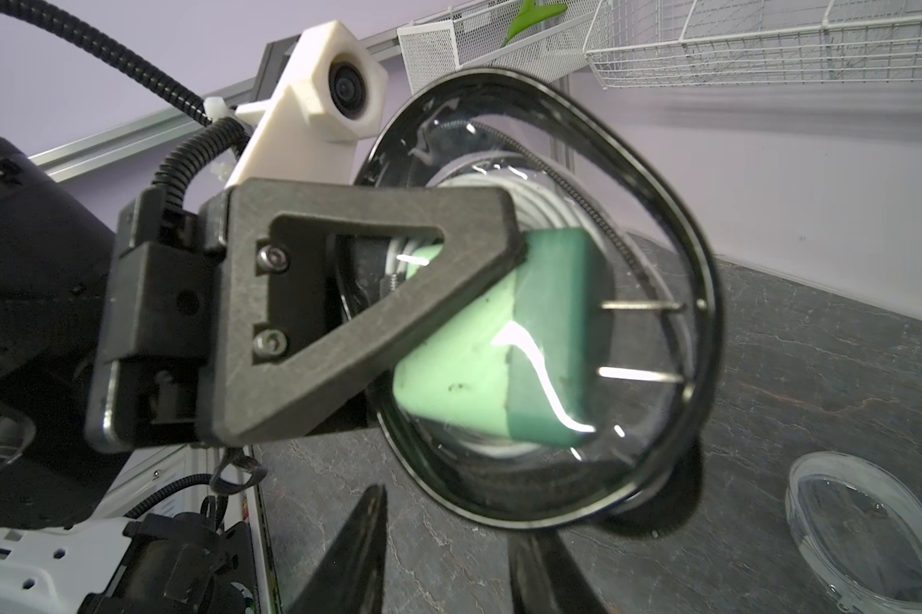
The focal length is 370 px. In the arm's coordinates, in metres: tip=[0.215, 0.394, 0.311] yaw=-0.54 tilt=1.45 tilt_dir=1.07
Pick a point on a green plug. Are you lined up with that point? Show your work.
Green plug: pixel (503, 348)
Spot straight below the gripper: (446, 509)
Offset right in the image ≈ 0.023 m
Offset up in the image ≈ 0.008 m
Image right, in the arm's axes = (cos(yaw), sin(yaw)) = (cos(-0.54), sin(-0.54)) = (0.858, -0.514)
Image up, in the arm's axes = (-sin(yaw), cos(yaw)) = (0.514, 0.858)
Move = offset right × image right + offset up × image up = 0.023 × (0.858, -0.514) + 0.008 × (0.514, 0.858) = (0.024, -0.005) m
New position = tip + move = (0.215, 0.394) + (0.024, -0.005) = (0.239, 0.389) m
Length of the move = √(0.024² + (-0.005)²) = 0.025 m
Lined up (within 0.02 m)? 0.025 ≥ 0.02, so no
